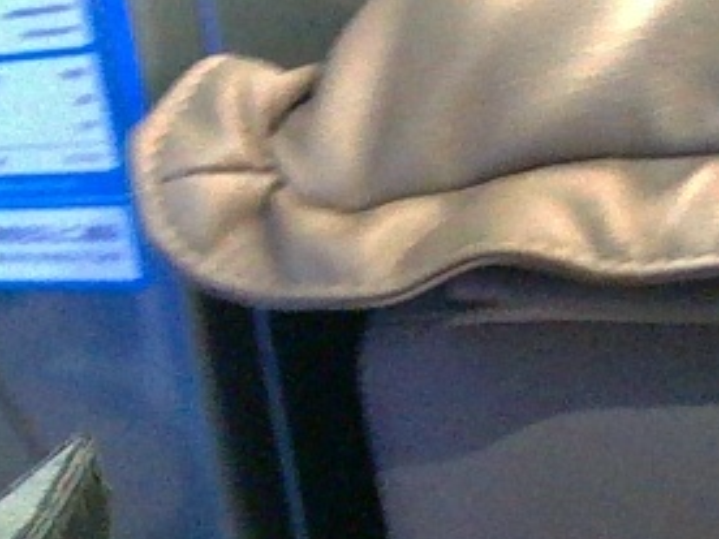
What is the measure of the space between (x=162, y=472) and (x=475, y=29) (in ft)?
0.498

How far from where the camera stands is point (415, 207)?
9.44 inches

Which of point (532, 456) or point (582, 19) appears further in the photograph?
point (532, 456)

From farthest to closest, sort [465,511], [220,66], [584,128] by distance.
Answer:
[465,511]
[220,66]
[584,128]

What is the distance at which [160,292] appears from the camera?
27.7cm

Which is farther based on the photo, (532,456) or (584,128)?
(532,456)

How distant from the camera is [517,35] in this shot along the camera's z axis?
242mm

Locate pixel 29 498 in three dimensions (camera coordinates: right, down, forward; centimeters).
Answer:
(-2.7, 1.9, 9.0)

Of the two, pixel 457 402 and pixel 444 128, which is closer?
pixel 444 128

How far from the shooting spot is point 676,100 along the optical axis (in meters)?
0.223

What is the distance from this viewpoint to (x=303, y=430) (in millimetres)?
317

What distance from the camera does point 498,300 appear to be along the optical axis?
0.264 meters

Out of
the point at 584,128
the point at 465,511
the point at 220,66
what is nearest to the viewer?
the point at 584,128

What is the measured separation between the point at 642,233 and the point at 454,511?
0.113 meters

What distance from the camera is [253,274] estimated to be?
239mm

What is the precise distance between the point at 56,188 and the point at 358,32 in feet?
0.293

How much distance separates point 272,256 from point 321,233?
13 mm

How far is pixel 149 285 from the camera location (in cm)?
27.7

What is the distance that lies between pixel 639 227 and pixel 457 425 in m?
0.091

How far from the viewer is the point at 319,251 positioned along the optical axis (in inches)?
9.26

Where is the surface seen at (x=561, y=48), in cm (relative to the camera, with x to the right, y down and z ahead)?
(4.7, -5.1, 23.6)

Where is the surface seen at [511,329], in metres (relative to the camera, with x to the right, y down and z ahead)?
(0.040, 0.015, 0.269)

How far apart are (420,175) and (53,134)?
0.098 m
